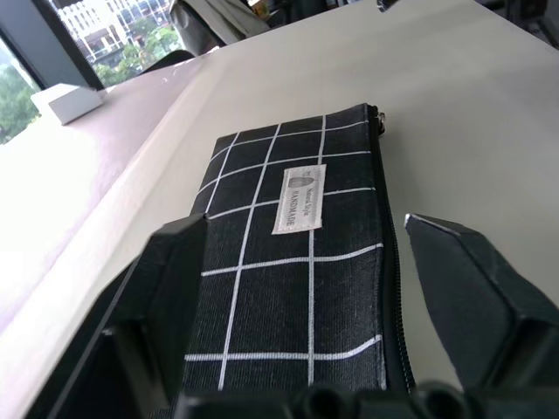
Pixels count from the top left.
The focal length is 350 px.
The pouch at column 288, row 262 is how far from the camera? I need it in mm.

It's 163 millimetres away.

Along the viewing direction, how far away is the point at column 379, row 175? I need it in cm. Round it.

About 19 centimetres from the camera.

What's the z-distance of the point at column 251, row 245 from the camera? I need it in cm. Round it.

Looks like 18 centimetres.

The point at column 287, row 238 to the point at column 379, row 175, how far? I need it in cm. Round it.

Estimated: 6 centimetres.

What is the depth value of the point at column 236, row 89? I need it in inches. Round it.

Looks like 17 inches.

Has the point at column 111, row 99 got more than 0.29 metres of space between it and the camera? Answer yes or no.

yes

